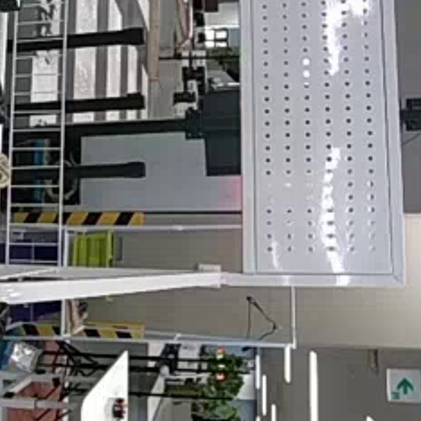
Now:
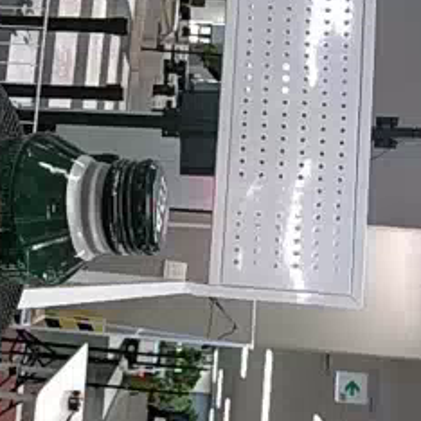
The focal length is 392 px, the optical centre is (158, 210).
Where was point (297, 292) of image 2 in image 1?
[336, 275]
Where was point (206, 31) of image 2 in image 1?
[221, 35]
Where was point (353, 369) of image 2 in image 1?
[404, 366]
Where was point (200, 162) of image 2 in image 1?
[226, 161]
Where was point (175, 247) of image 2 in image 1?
[208, 249]
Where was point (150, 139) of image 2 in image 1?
[174, 143]
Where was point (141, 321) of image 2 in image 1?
[179, 325]
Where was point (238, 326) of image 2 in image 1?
[278, 326]
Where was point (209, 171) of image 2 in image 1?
[236, 170]
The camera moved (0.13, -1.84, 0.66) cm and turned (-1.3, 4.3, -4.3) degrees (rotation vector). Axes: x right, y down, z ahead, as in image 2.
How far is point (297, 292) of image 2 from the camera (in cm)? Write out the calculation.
In image 1: (336, 275)
Lens distortion: small
With the camera's turn undone = (336, 275) rotated by (1.3, -4.3, 4.3) degrees = (296, 276)
Disparity in y = 276 - 292 = -16 px
Pixels from centre = 276 - 210 = 66 px
Depth = (focal length × move down - pixels from centre × move ahead) / disparity = (392 × (-1.84) - 66 × 0.66) / (-16) = (-721.28 - 43.56) / (-16) = -764.84 / (-16) = 47.8 cm
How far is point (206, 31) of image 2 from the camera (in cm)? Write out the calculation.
In image 1: (221, 35)
Lens distortion: small
With the camera's turn undone = (221, 35) rotated by (1.3, -4.3, 4.3) degrees = (205, 30)
Disparity in x = 205 - 206 = -1 px, too small to triangulate
Depth by eye ≈ 935.1 cm
